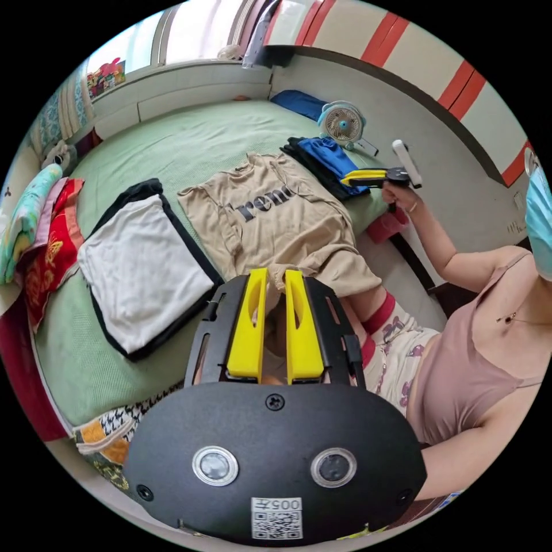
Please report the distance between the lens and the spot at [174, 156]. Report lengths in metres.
approx. 0.477 m

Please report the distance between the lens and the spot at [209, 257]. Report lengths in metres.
approx. 0.386 m

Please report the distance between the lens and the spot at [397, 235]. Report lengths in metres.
approx. 1.263 m

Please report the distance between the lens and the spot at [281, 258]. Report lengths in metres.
approx. 0.421 m

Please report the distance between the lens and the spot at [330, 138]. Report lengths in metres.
approx. 0.579 m

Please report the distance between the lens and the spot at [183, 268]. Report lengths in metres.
approx. 0.324 m

